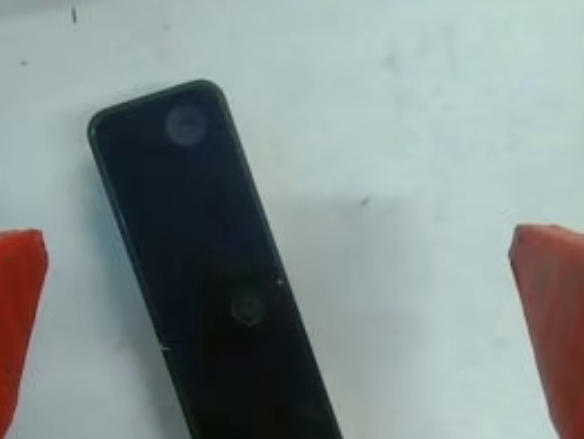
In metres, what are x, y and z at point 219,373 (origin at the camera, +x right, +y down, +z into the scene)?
(-0.014, 0.030, 0.129)

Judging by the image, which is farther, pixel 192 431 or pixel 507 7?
pixel 507 7

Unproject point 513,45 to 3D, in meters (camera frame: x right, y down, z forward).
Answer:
(0.049, -0.038, 0.155)

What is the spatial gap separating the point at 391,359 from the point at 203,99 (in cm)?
6.7

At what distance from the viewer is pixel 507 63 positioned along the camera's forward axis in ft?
0.505

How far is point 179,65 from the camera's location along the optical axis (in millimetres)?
146

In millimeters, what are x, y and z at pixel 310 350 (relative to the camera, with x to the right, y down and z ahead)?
(4, 26, 132)

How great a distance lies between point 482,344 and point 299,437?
0.047 meters

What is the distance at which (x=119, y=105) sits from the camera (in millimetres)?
134

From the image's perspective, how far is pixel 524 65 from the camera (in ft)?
0.507

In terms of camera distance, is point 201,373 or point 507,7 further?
point 507,7

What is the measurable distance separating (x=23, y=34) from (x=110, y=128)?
3.0 centimetres

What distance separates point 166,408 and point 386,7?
0.099 metres

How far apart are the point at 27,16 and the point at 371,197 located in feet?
0.267

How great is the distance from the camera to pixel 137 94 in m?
0.144

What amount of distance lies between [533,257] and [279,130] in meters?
0.059

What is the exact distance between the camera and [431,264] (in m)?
0.146

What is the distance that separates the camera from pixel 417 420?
0.463 ft

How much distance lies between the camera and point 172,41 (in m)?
0.146

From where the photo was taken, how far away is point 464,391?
14.3 centimetres
